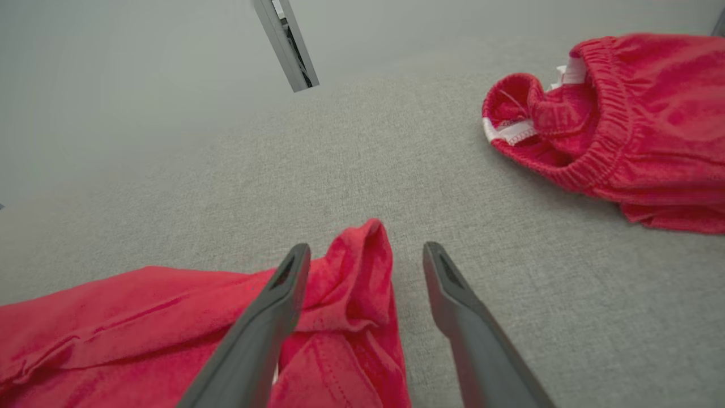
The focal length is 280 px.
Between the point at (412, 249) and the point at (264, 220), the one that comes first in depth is the point at (412, 249).
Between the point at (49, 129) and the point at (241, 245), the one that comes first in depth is the point at (241, 245).
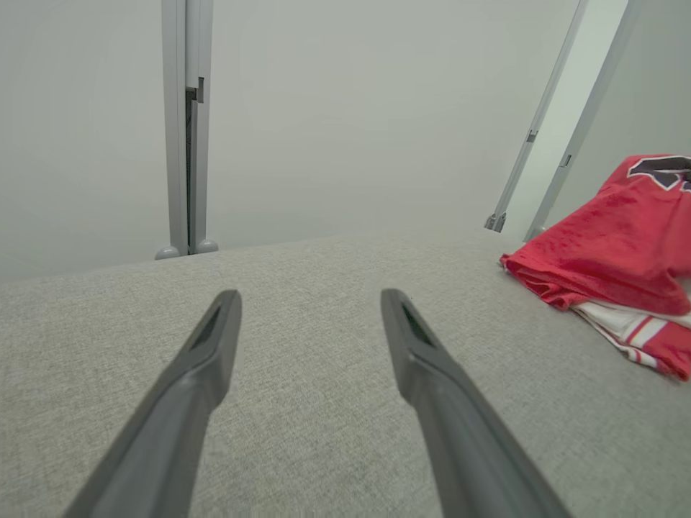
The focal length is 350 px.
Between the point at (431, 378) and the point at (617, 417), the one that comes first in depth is the point at (431, 378).
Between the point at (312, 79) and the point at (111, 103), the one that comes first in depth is the point at (111, 103).
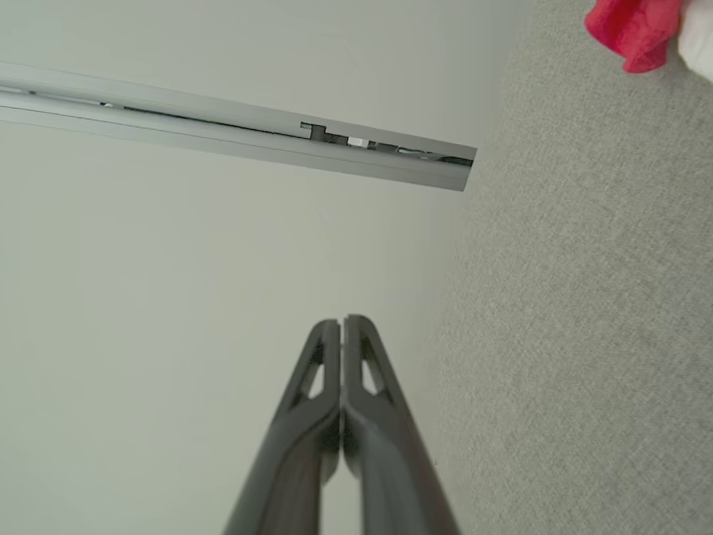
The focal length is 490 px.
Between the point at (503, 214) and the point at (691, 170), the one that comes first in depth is the point at (691, 170).
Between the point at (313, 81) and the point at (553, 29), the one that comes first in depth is the point at (553, 29).
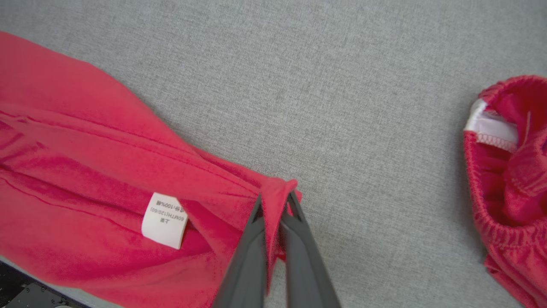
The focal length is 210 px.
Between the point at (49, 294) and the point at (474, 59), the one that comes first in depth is the point at (49, 294).
